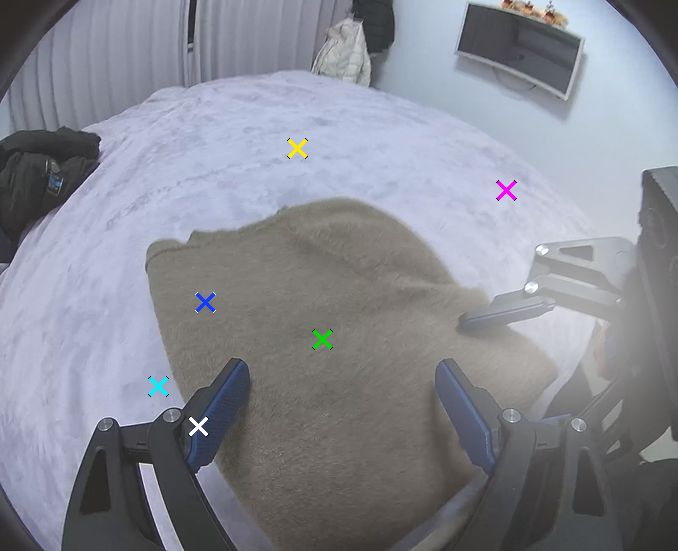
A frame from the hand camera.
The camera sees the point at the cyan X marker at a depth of 152 millimetres.
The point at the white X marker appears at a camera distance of 64 millimetres.
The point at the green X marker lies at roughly 154 millimetres from the camera.
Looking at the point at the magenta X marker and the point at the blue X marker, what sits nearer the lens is the point at the blue X marker.
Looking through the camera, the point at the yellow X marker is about 405 millimetres away.
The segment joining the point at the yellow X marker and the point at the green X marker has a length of 378 millimetres.
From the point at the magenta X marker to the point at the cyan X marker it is 569 millimetres.
